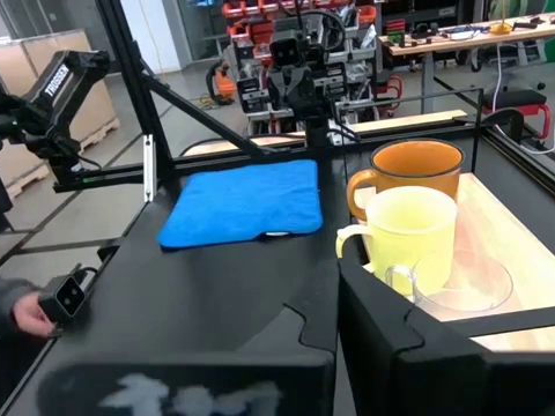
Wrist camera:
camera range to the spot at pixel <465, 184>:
55cm
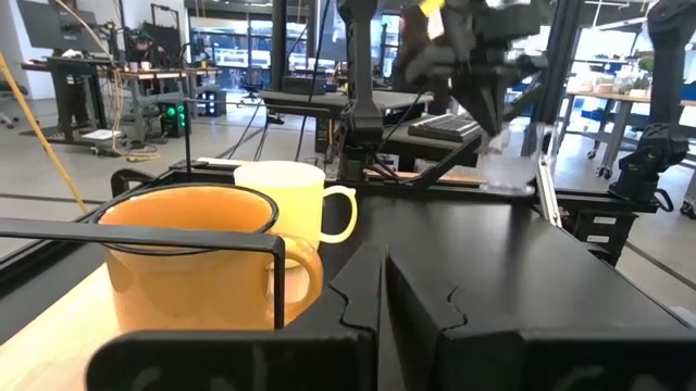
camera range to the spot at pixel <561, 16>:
62cm
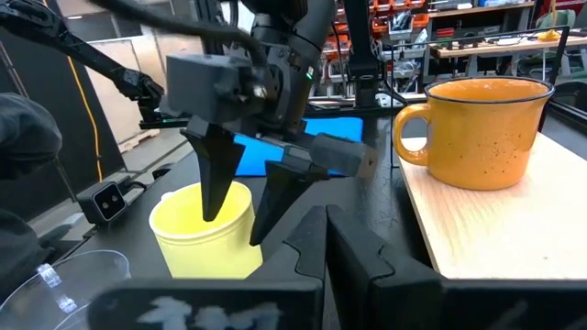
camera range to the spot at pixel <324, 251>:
7cm
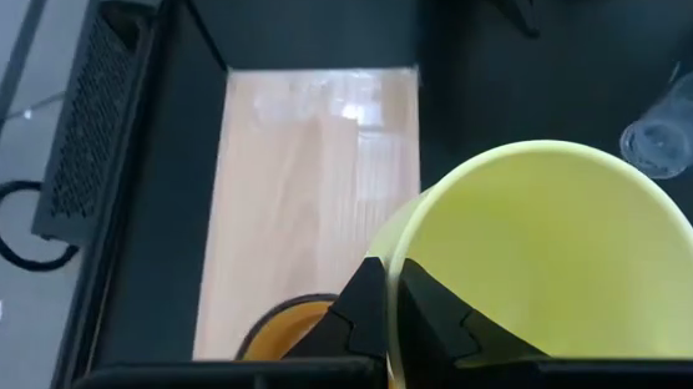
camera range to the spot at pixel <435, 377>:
7cm
